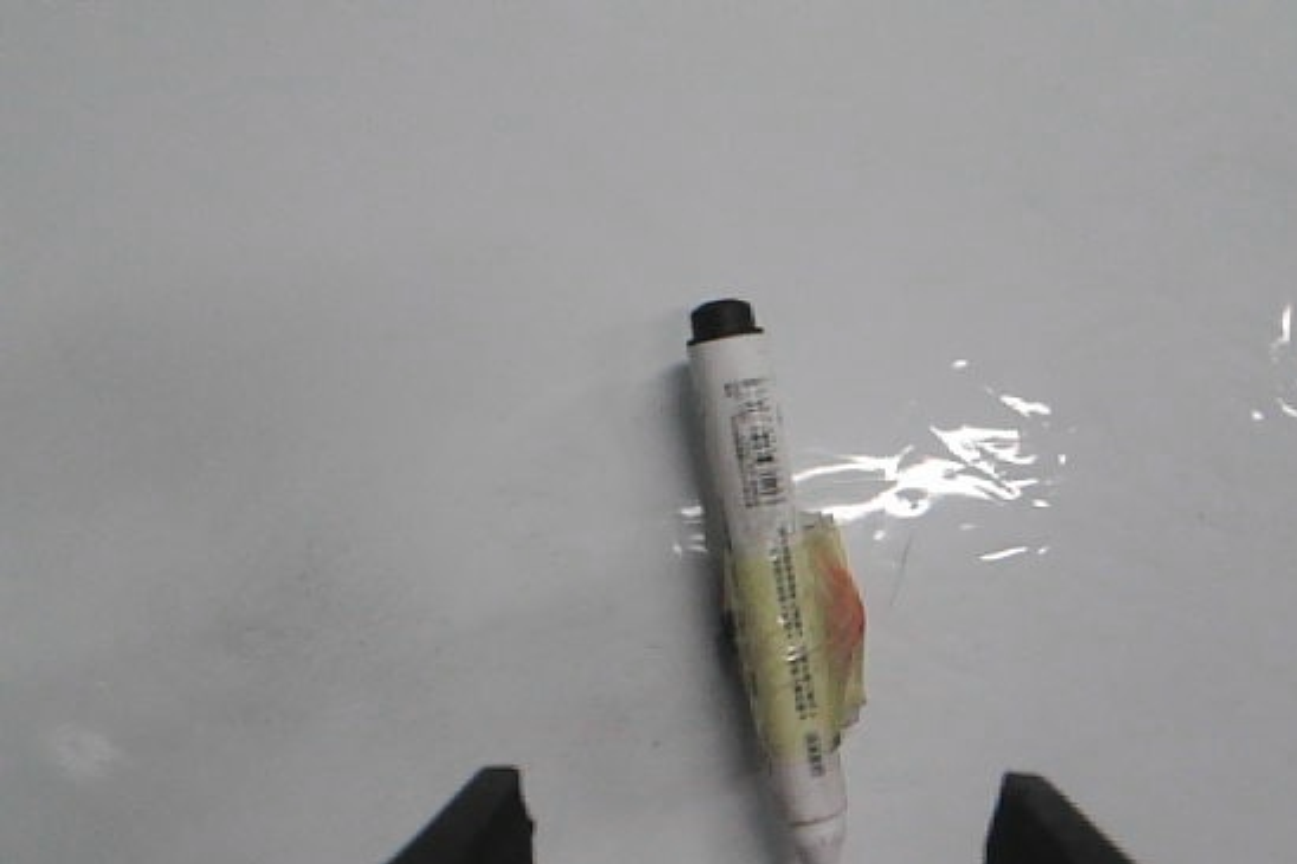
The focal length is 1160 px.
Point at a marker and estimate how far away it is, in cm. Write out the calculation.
Position in the image: (791, 597)
Endpoints: (723, 301), (844, 820)
Size in the image = sqrt((844 - 723)^2 + (820 - 301)^2) = 533 px
Real size ≈ 10.8 cm
Depth = focal length * real size / size in the image = 1160 * 10.8 / 533 = 23.5 cm
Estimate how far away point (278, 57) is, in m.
0.226
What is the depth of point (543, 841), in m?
0.254
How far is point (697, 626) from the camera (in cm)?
25.2
